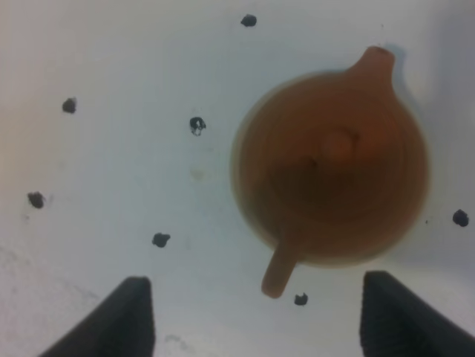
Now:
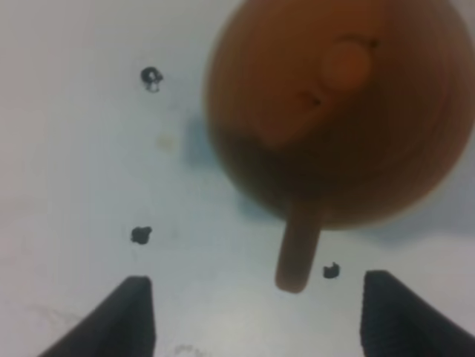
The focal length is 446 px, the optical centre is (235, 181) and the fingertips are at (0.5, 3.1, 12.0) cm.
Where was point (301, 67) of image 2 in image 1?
[310, 141]
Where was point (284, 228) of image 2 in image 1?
[276, 248]
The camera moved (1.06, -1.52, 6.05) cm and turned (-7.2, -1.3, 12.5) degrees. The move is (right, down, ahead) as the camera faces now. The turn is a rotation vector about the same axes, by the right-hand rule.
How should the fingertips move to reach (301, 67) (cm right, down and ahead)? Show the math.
Same point in image 1: (310, 141)
Lens distortion: small
Without the rotation = (310, 141) rotated by (7.2, 1.3, -12.5) degrees = (305, 67)
Disparity in x = 305 − 301 = 4 px, too small to triangulate
Depth by eye ≈ 12.6 cm
Right of the camera = (x − centre x) × depth / focal length = (301 − 235) × 12.6 / 446 = 1.9 cm
Down from the camera = (y − centre y) × depth / focal length = (67 − 181) × 12.6 / 446 = -3.2 cm
Offset = (right, down, depth) − fingertips = (1.9, -3.2, 12.6) − (0.5, 3.1, 12.0) = (1.4, -6.3, 0.6) cm
Between the fingers? no
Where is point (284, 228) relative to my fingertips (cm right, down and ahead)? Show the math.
Same point in image 1: (276, 248)
Lens distortion: small
Without the rotation = (276, 248) rotated by (7.2, 1.3, -12.5) degrees = (293, 181)
Disparity in y = 181 − 228 = -47 px
Pixels from centre = 181 − 181 = 0 px
Depth = (focal length × move down − pixels from centre × move ahead) / disparity = (446 × (-1.52) − 0 × 6.05) / (-47) = (-677.92 − 0) / (-47) = -677.92 / (-47) = 14.4 cm
Right of the camera = (x − centre x) × depth / focal length = (284 − 235) × 14.4 / 446 = 1.6 cm
Down from the camera = (y − centre y) × depth / focal length = (228 − 181) × 14.4 / 446 = 1.5 cm
Offset = (right, down, depth) − fingertips = (1.6, 1.5, 14.4) − (0.5, 3.1, 12.0) = (1.1, -1.6, 2.4) cm
Between the fingers? no
